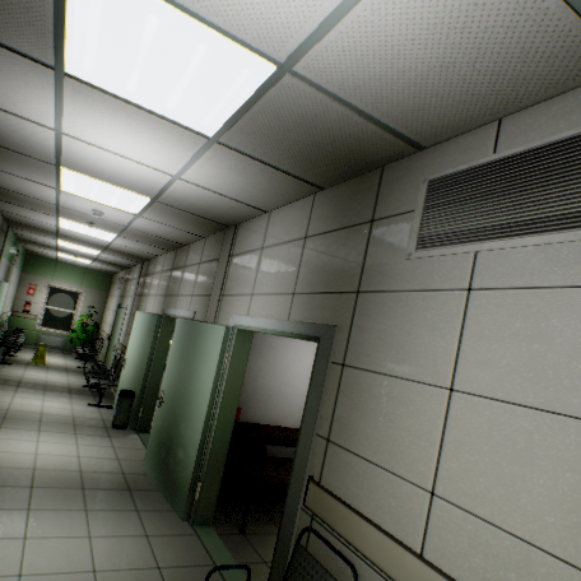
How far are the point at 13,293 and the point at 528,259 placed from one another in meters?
15.1

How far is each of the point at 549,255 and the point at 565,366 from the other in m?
0.46

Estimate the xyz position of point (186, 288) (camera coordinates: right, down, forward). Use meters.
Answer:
(-1.63, -0.02, 6.23)

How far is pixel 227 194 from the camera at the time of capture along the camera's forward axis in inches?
156

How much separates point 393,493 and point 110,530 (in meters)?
2.83

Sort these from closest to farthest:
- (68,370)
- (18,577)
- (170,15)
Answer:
(170,15)
(18,577)
(68,370)

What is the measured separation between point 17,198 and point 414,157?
5899 mm

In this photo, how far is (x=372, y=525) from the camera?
2.06 m

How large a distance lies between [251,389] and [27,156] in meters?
3.57

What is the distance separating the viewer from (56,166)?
4.17m

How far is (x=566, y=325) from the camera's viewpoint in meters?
1.64

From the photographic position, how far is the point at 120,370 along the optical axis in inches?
342

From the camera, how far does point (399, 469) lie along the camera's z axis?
2.08 m

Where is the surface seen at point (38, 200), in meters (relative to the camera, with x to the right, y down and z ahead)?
(-3.70, -1.30, 5.79)

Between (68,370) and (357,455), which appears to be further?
(68,370)

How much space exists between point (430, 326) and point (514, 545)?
3.27 feet

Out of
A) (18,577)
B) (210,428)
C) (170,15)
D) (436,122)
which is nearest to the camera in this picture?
(170,15)

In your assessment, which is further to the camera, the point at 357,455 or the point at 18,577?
the point at 18,577

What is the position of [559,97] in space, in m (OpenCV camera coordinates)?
(1.17, -0.83, 1.93)

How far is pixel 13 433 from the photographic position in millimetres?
5259

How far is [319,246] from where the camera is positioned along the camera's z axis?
3281 mm

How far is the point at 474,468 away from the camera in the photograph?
5.79 feet
